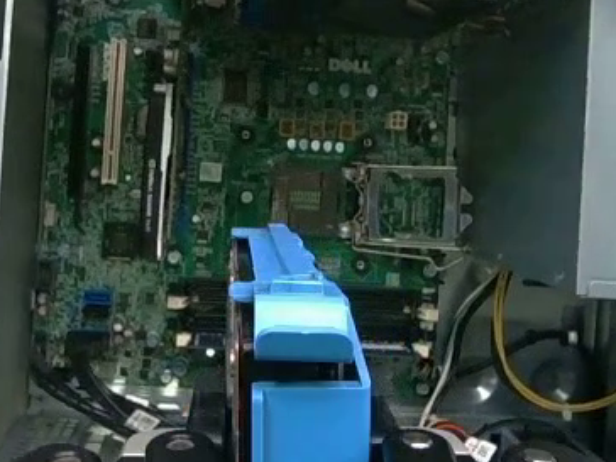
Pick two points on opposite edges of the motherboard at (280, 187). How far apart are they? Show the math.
Actual span ≈ 24.7 cm
Edge pixels: (45, 173), (464, 198)
Apparent span = sqrt((464 - 45)^2 + (198 - 173)^2) = 420 px
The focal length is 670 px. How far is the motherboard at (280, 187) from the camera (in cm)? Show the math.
Depth = focal length * actual span / apparent span = 670 * 24.7 / 420 = 39.4 cm
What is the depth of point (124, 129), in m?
0.400
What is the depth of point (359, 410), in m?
0.118
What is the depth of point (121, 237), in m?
0.402
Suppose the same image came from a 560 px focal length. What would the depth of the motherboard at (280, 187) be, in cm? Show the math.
Depth = focal length * actual span / apparent span = 560 * 24.7 / 420 = 32.9 cm
